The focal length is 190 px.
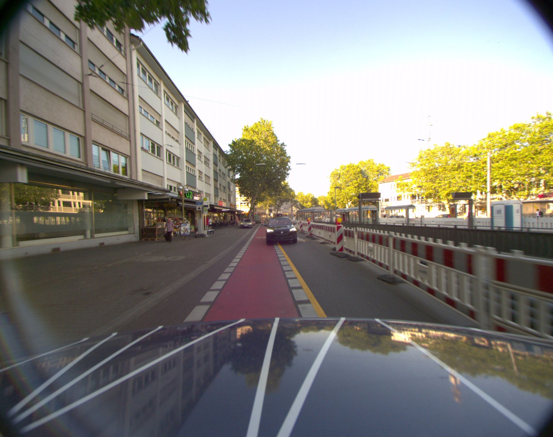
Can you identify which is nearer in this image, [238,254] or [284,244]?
[238,254]

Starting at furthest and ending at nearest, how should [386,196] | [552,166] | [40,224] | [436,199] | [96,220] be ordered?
[386,196] → [436,199] → [552,166] → [96,220] → [40,224]

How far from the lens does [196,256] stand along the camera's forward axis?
29.2 feet

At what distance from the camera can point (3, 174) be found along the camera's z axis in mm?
6026

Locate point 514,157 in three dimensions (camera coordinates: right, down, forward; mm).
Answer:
(37220, -9980, 30543)

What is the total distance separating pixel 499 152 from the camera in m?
33.6

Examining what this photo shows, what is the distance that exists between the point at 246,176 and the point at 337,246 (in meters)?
26.3

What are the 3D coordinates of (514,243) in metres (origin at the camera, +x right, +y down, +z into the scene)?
(7.54, 0.73, 6.19)

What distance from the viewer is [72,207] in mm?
14069

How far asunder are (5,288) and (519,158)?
2127 inches

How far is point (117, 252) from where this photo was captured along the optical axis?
9676 millimetres

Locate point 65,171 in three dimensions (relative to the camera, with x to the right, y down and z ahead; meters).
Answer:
(-7.92, -1.82, 7.25)

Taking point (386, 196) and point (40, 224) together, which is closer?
point (40, 224)

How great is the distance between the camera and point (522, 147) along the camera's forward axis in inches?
1271

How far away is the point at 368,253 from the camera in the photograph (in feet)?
18.4

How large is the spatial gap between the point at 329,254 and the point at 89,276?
27.6 ft

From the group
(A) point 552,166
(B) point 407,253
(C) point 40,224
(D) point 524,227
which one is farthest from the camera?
(A) point 552,166

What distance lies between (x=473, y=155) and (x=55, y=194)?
56927 mm

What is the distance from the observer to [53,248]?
875cm

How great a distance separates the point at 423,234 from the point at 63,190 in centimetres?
1756

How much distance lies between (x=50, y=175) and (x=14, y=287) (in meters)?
5.43

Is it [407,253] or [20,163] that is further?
[20,163]

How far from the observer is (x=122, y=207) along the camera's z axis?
14.2m
